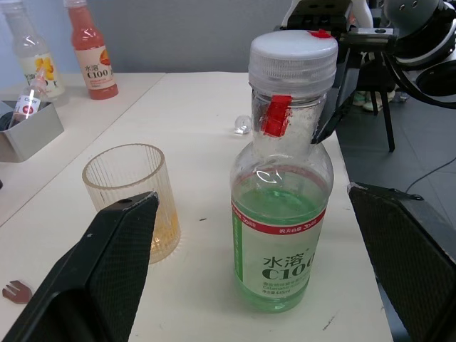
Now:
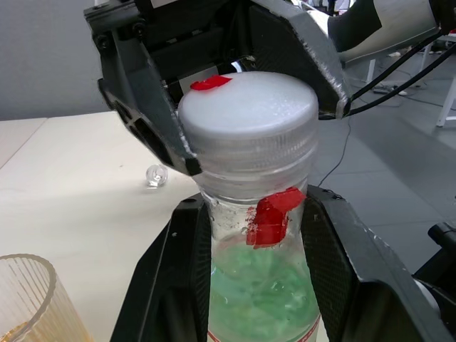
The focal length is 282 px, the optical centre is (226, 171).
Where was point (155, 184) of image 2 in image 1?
[241, 132]
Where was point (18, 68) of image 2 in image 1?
[151, 30]
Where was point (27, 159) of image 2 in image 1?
[149, 102]
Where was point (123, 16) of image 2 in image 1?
out of view
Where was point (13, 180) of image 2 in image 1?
[139, 115]
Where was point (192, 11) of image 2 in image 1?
out of view
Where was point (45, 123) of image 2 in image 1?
[165, 77]
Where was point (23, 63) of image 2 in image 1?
[155, 26]
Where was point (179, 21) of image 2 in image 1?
out of view
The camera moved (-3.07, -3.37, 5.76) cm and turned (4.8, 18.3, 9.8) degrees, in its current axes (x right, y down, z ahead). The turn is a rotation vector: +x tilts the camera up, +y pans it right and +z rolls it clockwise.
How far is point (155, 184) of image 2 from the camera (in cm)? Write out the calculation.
Same point in image 1: (241, 132)
Lens distortion: small
Without the rotation = (241, 132) rotated by (-4.8, -18.3, -9.8) degrees = (145, 161)
Shift in y = 161 - 184 = -23 px
Pixels from centre = 161 - 171 = -10 px
Depth = (focal length * move down - pixels from centre * move ahead) / shift = (282 * (-3.37) - (-10) * 5.76) / (-23) = (-950.34 - (-57.6)) / (-23) = -892.74 / (-23) = 38.8 cm
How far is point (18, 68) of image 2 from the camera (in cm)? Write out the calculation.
Same point in image 1: (151, 30)
Lens distortion: small
Without the rotation = (151, 30) rotated by (-4.8, -18.3, -9.8) degrees = (22, 63)
Shift in y = 63 - 68 = -5 px, too small to triangulate
Depth ~ 59.1 cm
